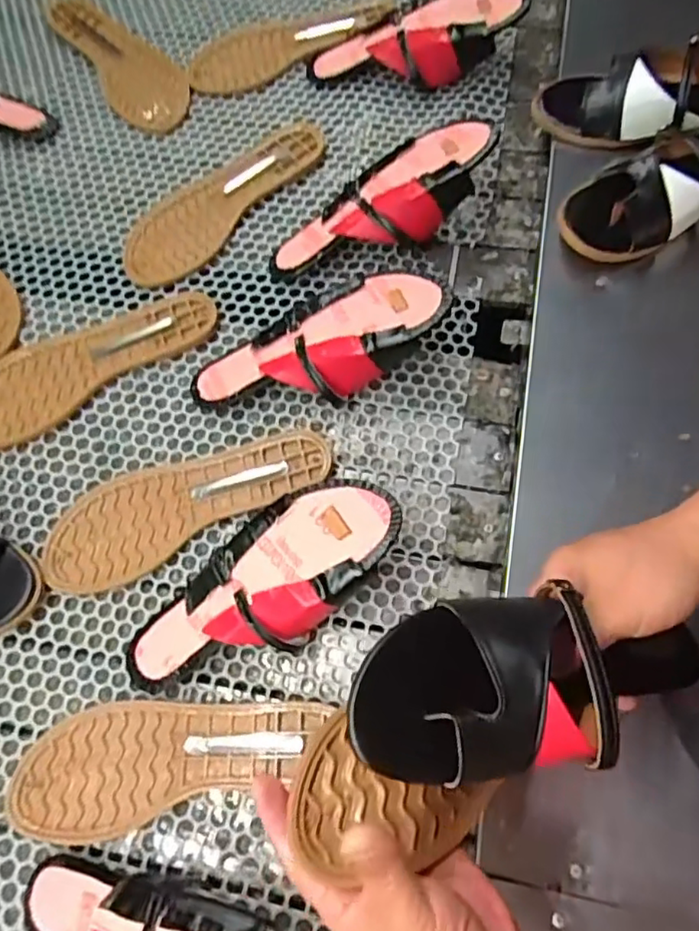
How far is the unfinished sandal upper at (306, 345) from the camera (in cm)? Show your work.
Edge pixels: (213, 404), (411, 273)
Real size: about 21.6 cm
Apparent size = sqrt((411 - 213)^2 + (404 - 273)^2) = 237 px
Focal length: about 610 px
Distance = focal length * real size / apparent size = 610 * 21.6 / 237 = 55.6 cm
